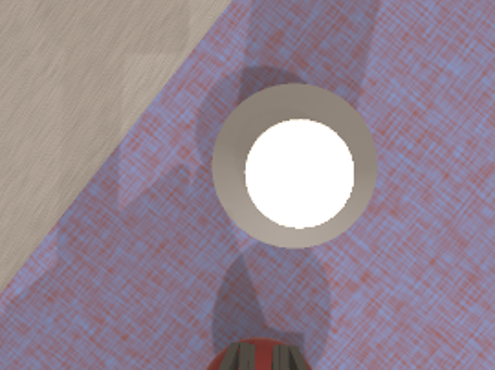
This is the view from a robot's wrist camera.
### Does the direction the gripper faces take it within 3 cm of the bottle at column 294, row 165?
yep

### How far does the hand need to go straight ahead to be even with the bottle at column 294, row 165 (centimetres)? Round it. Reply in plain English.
Something like 8 cm.

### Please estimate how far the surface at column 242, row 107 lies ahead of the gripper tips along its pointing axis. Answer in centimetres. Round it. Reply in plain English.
Estimated 13 cm.

